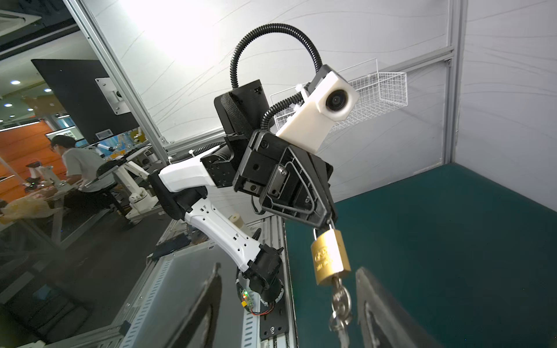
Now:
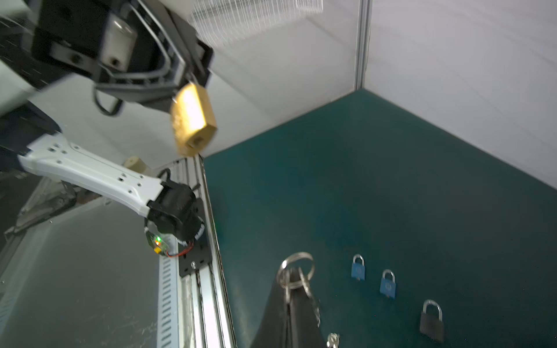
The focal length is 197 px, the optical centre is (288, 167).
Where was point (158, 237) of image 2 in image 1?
[246, 292]
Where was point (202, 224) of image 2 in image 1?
[282, 287]
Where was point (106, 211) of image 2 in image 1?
[208, 254]
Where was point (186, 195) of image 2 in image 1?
[276, 260]
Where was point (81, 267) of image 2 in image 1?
[188, 300]
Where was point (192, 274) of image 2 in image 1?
[270, 340]
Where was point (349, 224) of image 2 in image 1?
[447, 333]
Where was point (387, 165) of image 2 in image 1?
[497, 263]
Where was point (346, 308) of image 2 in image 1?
out of view
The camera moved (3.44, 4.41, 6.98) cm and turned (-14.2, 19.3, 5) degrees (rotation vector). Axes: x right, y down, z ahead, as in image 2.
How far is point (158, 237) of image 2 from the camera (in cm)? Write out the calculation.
Match in image 1: (246, 292)
Lens distortion: small, but non-square pixels can throw off triangulation
Estimated depth ≈ 45.4 cm
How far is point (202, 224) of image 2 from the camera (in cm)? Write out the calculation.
Match in image 1: (282, 287)
Lens distortion: small, but non-square pixels can throw off triangulation
Estimated depth ≈ 50.1 cm
